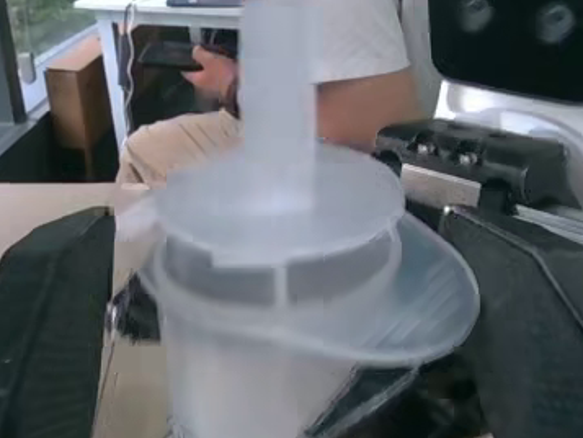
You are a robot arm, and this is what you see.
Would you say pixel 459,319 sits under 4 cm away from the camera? nope
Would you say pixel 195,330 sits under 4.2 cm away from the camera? nope
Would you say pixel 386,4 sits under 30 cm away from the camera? nope
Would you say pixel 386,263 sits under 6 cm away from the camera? nope
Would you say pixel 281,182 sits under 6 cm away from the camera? nope
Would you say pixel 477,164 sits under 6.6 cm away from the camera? nope
